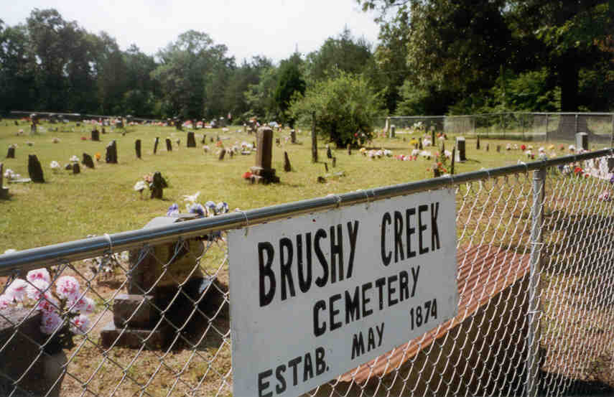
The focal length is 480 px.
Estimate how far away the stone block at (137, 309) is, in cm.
402.3
